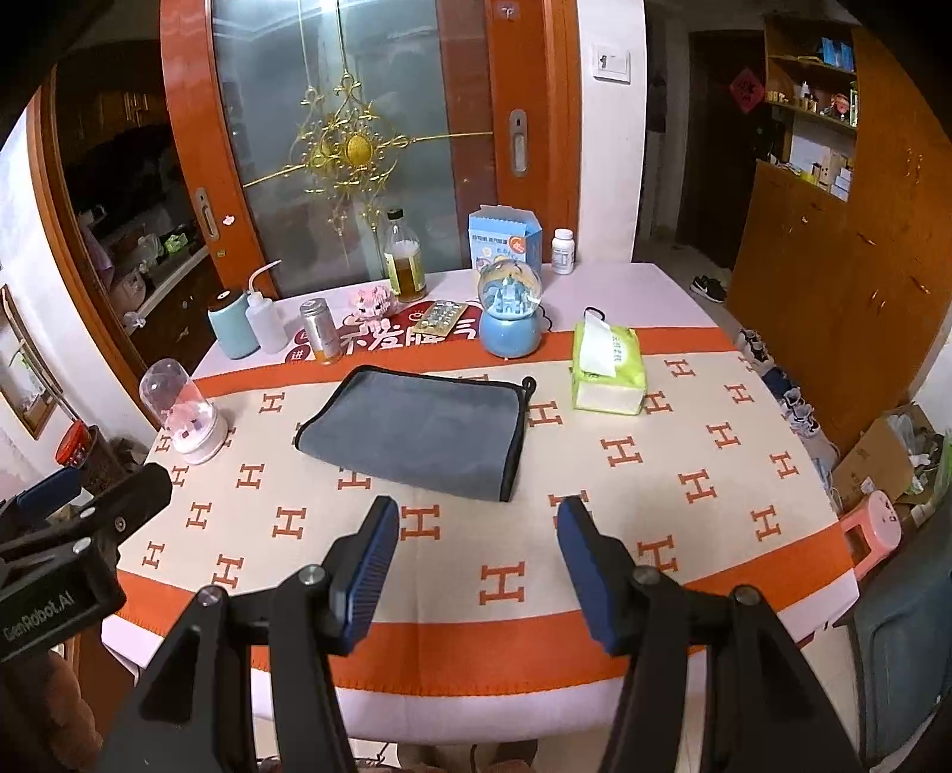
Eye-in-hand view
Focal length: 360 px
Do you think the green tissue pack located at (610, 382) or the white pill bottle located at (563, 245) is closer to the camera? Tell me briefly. It looks like the green tissue pack is nearer.
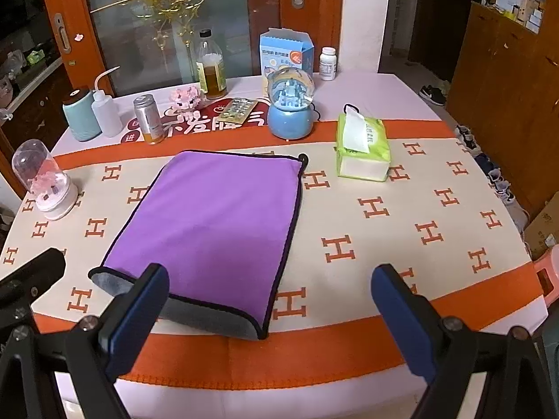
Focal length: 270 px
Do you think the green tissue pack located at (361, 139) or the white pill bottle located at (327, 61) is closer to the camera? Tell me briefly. It looks like the green tissue pack is nearer.
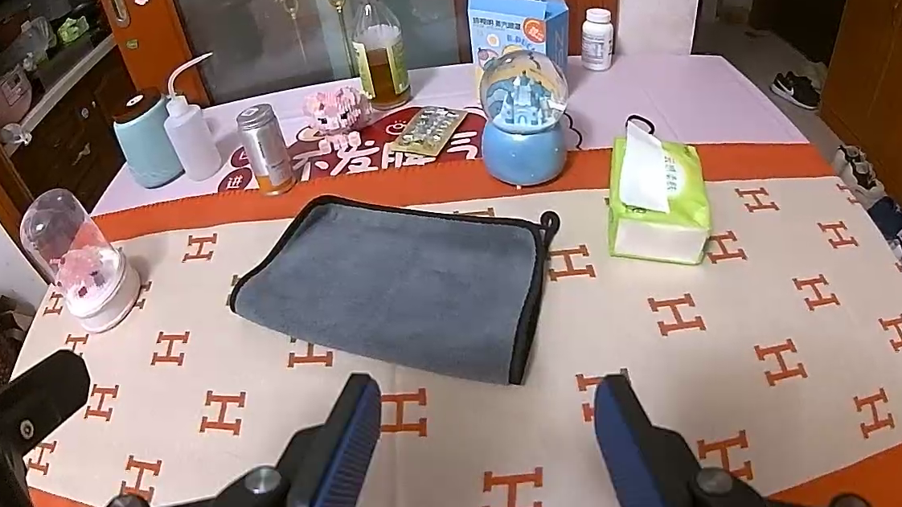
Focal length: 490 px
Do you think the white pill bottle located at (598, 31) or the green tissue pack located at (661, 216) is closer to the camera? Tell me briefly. It looks like the green tissue pack is nearer.
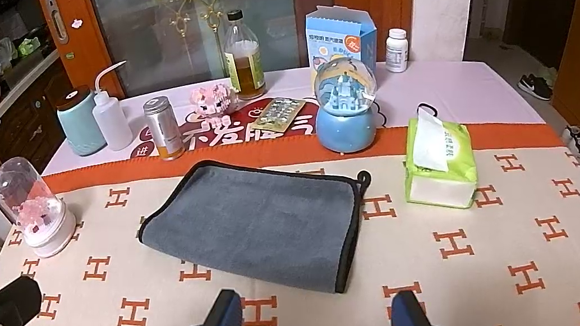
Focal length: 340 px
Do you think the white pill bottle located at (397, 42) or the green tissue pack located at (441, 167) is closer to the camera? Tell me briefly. It looks like the green tissue pack is nearer.
